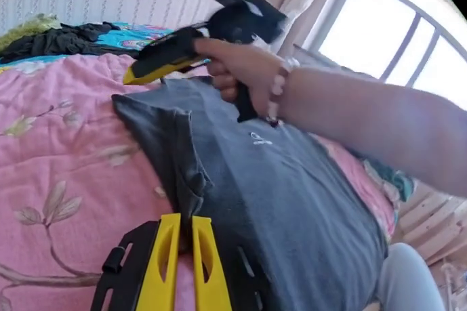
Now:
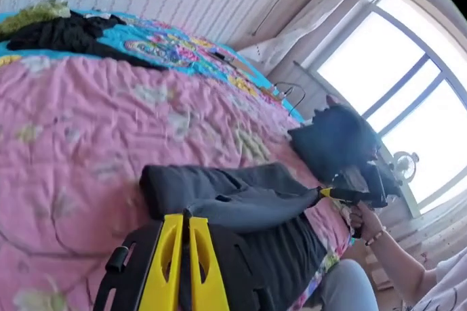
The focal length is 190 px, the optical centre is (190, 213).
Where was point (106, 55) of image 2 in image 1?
[105, 52]
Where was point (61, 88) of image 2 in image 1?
[57, 80]
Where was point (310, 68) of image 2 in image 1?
[311, 49]
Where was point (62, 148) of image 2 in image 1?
[61, 136]
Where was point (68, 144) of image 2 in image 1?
[68, 131]
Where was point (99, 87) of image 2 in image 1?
[102, 74]
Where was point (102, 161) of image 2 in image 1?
[114, 144]
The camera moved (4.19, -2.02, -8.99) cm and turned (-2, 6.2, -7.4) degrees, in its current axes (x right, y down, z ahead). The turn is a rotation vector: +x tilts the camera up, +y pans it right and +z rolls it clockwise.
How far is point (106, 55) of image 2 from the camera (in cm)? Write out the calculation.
Match in image 1: (105, 52)
Lens distortion: too large to triangulate
Depth ≈ 49.1 cm
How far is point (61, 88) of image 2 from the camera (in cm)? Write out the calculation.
Match in image 1: (57, 80)
Lens distortion: too large to triangulate
Depth ≈ 32.0 cm
